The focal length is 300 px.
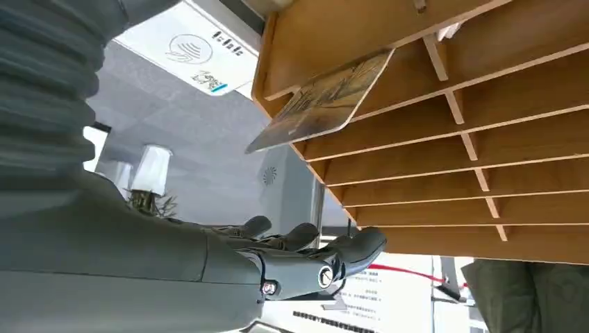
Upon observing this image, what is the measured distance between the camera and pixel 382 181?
220 mm

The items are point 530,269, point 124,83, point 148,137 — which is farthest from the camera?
point 148,137

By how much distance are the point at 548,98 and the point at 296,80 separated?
0.115 m

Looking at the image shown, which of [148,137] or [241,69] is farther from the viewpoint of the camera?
[148,137]

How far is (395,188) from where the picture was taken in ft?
0.688

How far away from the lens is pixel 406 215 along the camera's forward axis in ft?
0.725

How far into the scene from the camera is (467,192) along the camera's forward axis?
175 mm

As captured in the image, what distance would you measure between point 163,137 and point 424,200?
2.678 metres

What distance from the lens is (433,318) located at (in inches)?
201.68

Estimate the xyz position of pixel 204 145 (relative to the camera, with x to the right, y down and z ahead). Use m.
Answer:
(-0.792, -0.202, 2.626)

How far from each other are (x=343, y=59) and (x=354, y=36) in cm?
1.2

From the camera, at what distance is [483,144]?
156 millimetres

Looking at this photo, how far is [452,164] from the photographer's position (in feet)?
0.537

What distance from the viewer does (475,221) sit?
7.37 inches

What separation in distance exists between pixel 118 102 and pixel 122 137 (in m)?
0.747

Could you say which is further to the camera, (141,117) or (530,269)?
(141,117)

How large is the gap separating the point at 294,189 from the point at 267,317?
19.617 feet

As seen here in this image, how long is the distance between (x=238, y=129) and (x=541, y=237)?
83.67 inches

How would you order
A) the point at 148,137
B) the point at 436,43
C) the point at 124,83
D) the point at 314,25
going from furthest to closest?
the point at 148,137 > the point at 124,83 > the point at 314,25 > the point at 436,43

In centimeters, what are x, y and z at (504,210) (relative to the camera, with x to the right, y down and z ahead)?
(12.7, 2.6, 18.1)

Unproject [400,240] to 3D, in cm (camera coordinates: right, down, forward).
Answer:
(8.7, 5.9, 24.7)

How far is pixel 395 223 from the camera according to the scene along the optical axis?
0.224 meters

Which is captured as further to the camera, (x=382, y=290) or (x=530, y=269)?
(x=382, y=290)
